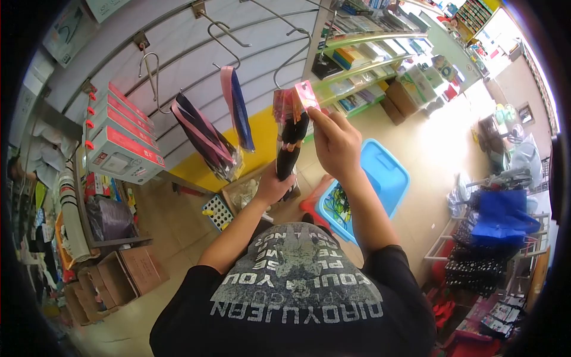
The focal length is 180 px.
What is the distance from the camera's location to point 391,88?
1472 millimetres

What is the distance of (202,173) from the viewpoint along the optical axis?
93.6cm

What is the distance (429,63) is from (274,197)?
1727 mm

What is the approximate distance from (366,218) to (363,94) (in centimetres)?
162.5

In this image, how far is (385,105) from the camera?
172.1 cm

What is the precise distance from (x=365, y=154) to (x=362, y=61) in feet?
1.82

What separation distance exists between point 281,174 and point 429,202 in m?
2.21

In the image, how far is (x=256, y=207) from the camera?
0.42 m

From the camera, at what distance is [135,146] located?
23.4cm

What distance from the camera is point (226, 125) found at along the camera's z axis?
0.65 metres

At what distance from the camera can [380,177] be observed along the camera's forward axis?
0.98m

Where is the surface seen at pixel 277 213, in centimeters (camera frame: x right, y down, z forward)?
(-6.6, 29.2, 150.1)

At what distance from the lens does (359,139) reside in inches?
10.67

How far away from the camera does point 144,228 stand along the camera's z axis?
4.126ft

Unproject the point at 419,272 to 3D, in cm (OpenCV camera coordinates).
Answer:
(151.0, 105.3, 143.8)

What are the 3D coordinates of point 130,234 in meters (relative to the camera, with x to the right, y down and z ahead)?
(-1.440, 0.517, 1.168)

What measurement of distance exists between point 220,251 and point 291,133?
1.025 ft

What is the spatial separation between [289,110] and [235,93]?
143 mm
